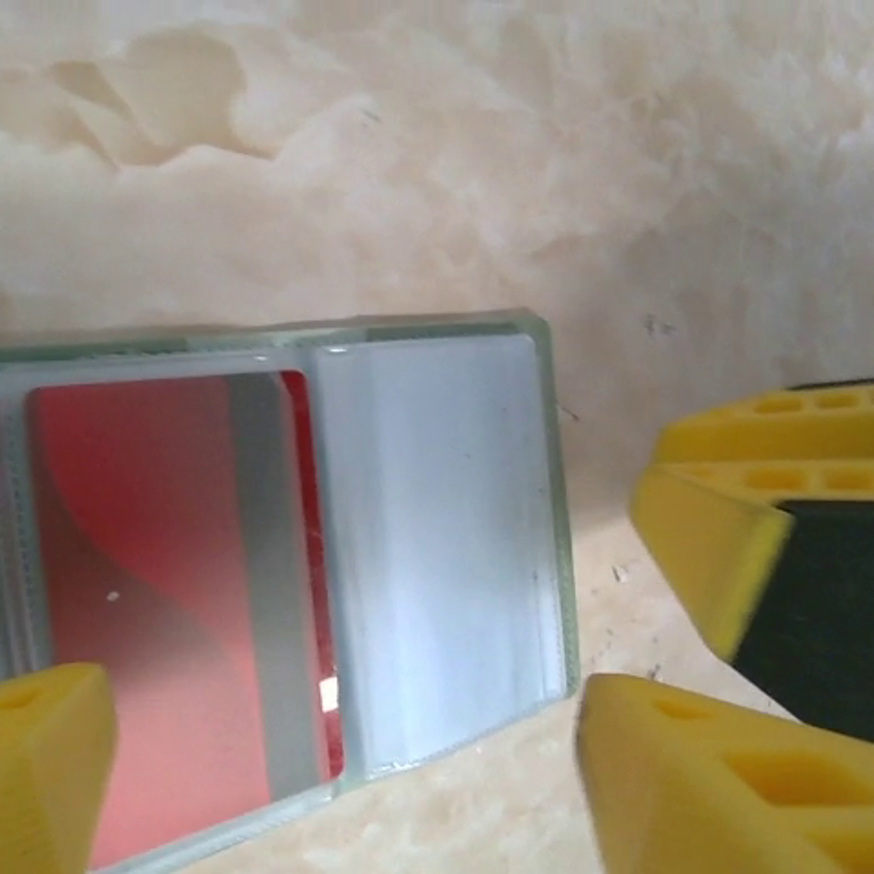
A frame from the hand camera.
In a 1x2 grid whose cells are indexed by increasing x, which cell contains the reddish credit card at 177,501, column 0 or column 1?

column 0

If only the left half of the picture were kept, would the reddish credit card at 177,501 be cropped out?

no

